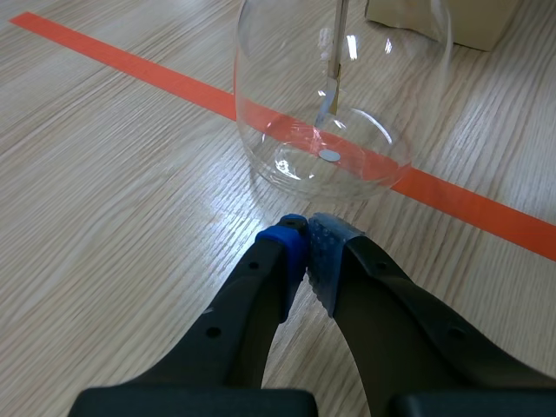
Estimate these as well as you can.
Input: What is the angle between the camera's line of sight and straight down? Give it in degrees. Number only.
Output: 34
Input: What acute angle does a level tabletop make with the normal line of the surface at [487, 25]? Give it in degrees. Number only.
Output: 2
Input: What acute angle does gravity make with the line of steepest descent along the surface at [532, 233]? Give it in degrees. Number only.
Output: 90
